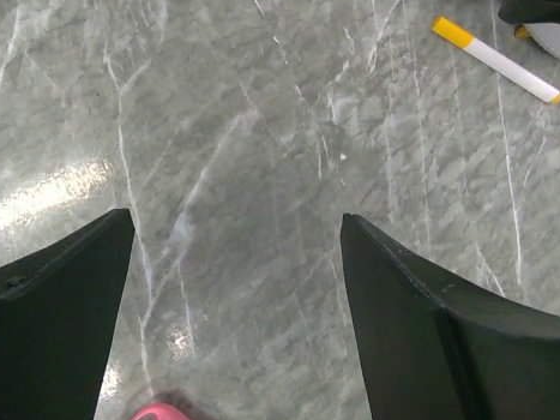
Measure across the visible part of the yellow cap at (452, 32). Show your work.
Physical size: about 3.3 cm
Edge pixels: (434, 20), (469, 44)
Apparent size = sqrt((469 - 434)^2 + (44 - 20)^2) = 42 px
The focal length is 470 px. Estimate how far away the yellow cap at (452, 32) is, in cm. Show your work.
Distance = focal length * physical size / apparent size = 470 * 3.3 / 42 = 36.9 cm
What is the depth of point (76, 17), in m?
0.295
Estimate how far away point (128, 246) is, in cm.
14.5
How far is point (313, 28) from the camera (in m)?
0.334
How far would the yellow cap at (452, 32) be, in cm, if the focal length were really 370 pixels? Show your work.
Distance = focal length * physical size / apparent size = 370 * 3.3 / 42 = 29.1 cm
